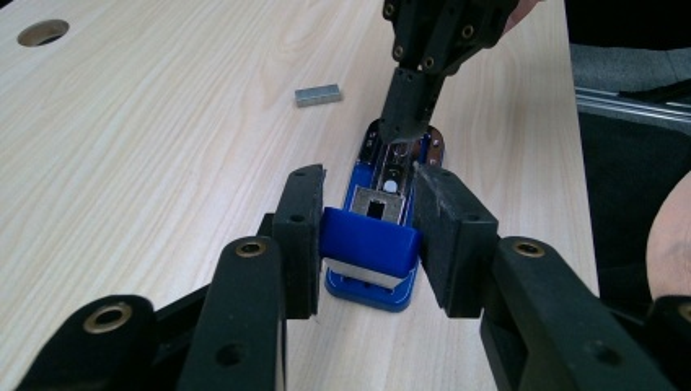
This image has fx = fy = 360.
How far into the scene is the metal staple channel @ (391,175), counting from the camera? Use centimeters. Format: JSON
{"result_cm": 22.7}
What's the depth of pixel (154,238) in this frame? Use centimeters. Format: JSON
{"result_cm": 22.5}
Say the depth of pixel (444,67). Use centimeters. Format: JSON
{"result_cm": 16.7}
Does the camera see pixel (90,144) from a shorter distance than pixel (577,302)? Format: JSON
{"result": false}
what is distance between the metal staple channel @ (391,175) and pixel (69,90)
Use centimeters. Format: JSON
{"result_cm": 29.5}
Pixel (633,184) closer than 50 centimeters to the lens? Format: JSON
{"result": true}
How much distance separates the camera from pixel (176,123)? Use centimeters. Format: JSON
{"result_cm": 28.2}
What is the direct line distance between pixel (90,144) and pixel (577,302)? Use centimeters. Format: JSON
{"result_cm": 32.4}
